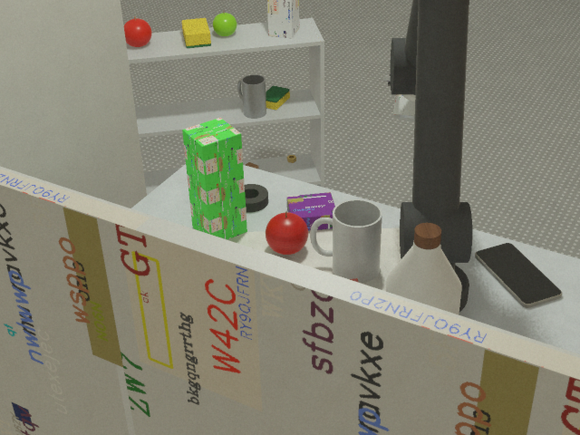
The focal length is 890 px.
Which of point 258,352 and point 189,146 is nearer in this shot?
point 258,352

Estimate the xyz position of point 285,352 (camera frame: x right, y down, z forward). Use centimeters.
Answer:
(-0.3, 9.2, 61.1)

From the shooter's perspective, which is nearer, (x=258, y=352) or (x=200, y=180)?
(x=258, y=352)

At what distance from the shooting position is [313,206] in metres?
1.56

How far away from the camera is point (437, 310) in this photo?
547mm

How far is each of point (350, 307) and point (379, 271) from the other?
0.90 meters

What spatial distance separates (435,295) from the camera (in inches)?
40.06

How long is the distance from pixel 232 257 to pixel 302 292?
5.6cm

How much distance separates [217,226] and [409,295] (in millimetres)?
550

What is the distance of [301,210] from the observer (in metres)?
1.55

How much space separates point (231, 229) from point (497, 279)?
448mm

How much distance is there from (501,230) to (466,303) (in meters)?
1.52

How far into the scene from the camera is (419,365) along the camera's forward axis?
0.55 m

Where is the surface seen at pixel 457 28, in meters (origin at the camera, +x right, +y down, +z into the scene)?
(0.225, -0.254, 1.208)

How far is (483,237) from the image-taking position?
151.8cm

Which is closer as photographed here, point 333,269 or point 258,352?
point 258,352

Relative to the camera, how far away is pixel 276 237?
1.45 metres

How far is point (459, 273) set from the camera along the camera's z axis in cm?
138.5

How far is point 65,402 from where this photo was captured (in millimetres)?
800

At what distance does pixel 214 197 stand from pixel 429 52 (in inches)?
17.42

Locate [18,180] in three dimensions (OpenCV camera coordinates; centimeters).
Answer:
(-20.7, -2.8, 68.0)
